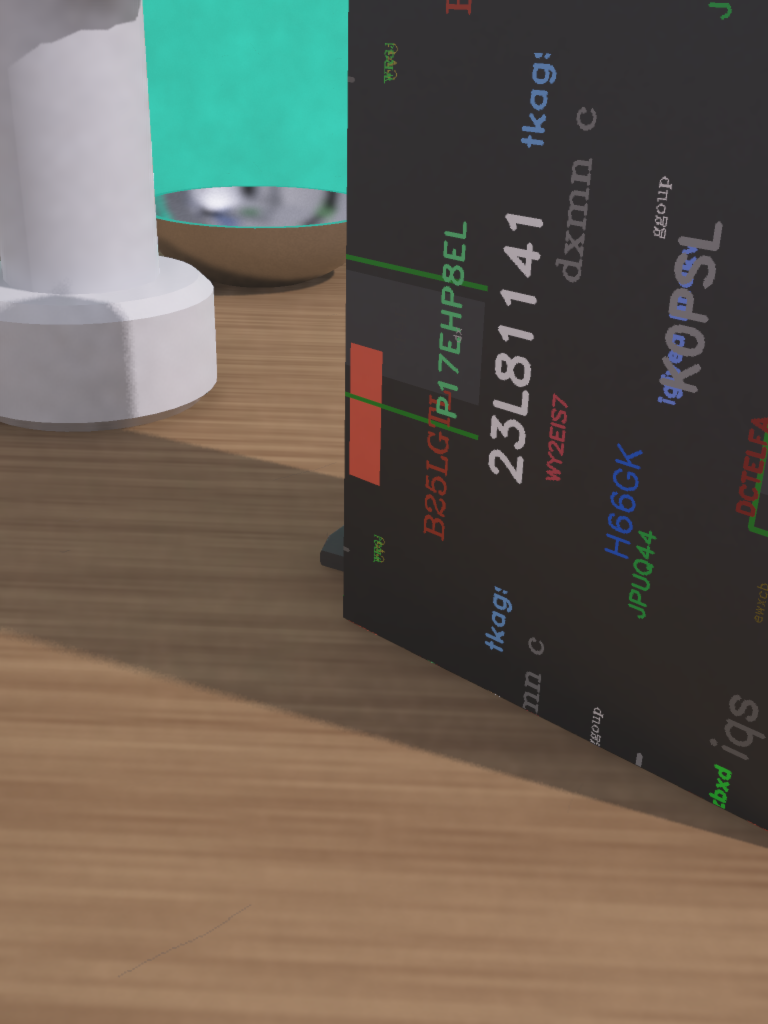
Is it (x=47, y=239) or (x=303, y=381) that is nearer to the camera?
(x=47, y=239)

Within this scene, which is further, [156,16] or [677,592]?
[156,16]

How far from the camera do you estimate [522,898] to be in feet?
0.49

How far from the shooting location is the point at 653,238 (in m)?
0.15

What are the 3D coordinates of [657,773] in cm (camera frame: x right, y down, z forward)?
(4.3, 4.1, 17.4)

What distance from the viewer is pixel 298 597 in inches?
8.79

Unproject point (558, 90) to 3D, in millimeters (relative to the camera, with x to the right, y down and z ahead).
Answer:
(23, -57, 149)

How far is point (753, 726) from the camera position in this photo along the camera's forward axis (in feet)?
0.52

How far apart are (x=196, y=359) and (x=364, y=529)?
12.9 centimetres

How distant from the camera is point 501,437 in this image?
0.17 m

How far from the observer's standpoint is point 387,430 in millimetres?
191

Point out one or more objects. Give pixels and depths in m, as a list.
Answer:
- bowl (254,246): 0.419 m

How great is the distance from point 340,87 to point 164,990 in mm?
840

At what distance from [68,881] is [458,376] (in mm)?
94

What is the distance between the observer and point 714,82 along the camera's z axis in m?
0.14

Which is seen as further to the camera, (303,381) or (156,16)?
(156,16)

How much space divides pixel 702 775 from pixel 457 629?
4.8 cm

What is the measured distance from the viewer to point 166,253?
0.44 m
